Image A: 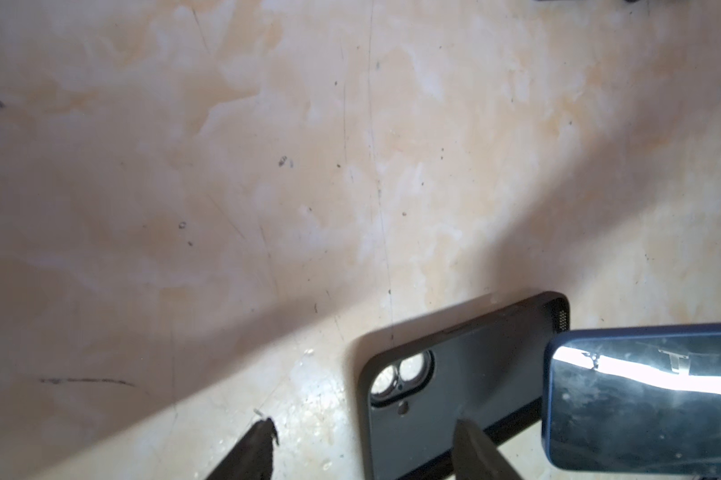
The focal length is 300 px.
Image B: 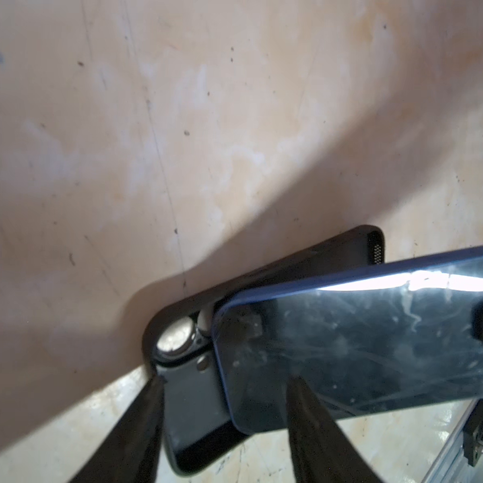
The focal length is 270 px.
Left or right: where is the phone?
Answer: right
